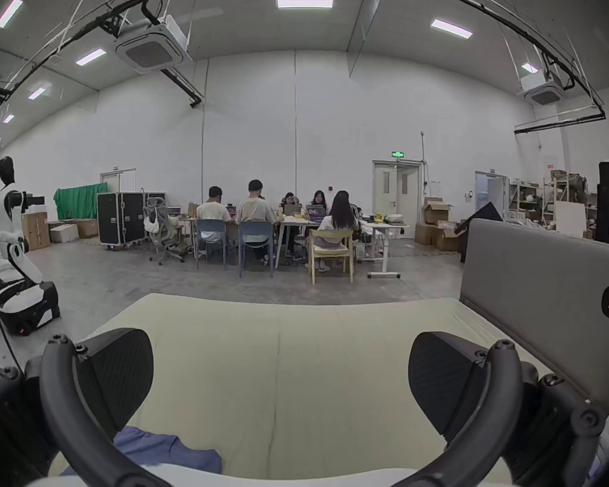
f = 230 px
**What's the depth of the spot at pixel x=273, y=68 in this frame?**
5.13 m

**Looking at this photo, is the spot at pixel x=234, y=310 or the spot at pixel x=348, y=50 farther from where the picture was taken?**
The spot at pixel x=348, y=50

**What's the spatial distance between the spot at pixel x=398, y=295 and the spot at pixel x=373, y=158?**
4.36 m

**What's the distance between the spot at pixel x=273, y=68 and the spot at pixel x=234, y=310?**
6.58 m

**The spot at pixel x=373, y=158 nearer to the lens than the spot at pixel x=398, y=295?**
No

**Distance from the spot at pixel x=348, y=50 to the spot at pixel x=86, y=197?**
9.72 m

